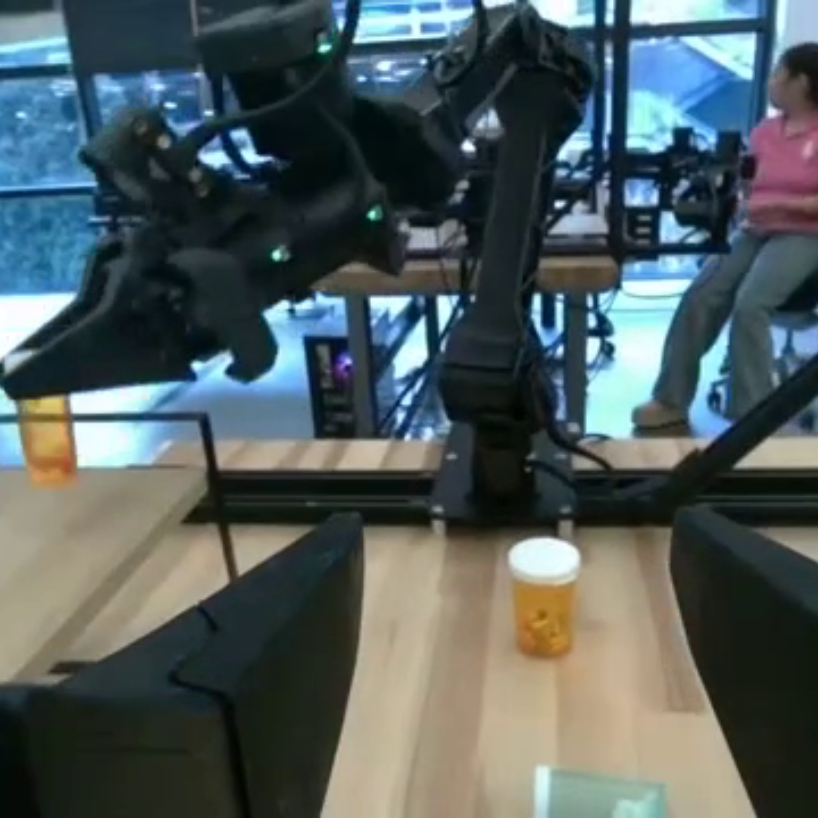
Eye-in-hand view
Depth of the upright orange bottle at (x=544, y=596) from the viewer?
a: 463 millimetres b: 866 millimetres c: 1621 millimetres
a
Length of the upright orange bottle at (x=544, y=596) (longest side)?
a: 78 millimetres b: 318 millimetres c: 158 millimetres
a
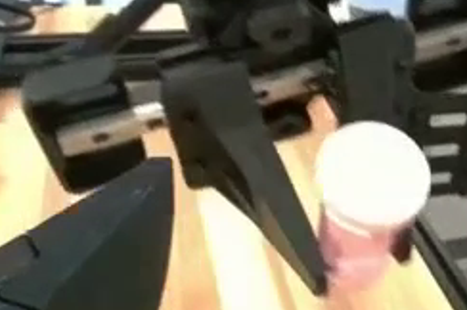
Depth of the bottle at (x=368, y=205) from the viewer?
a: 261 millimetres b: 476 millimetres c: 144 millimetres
c
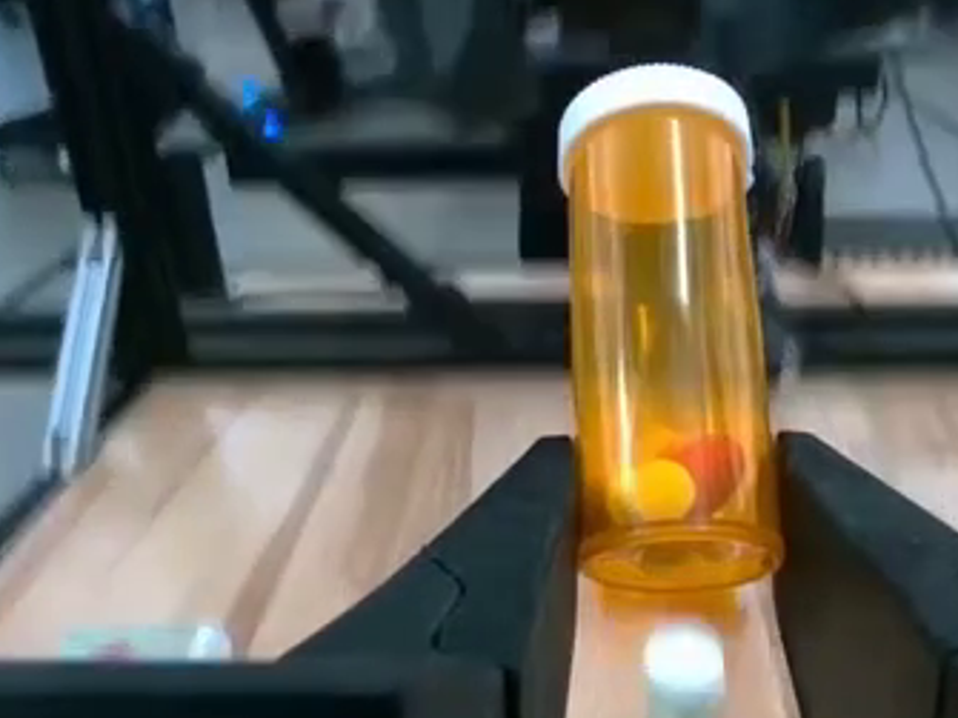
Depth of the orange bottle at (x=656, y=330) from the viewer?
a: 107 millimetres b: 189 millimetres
a
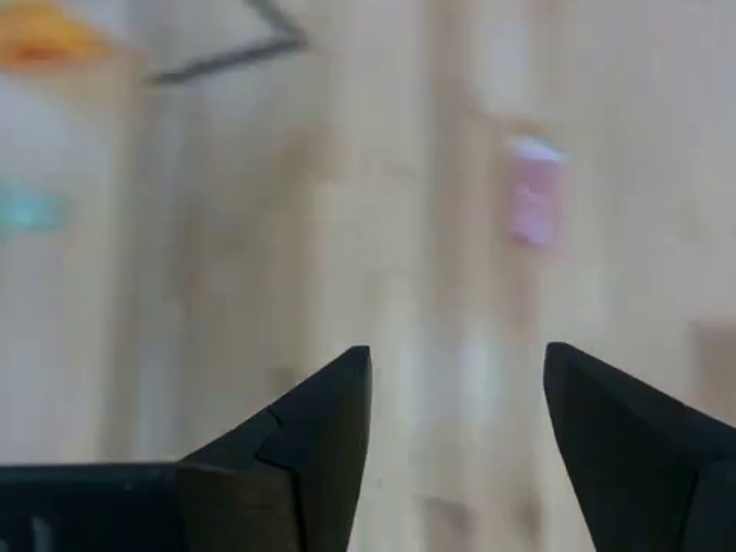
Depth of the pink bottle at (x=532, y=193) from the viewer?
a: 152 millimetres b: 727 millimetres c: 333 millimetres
c
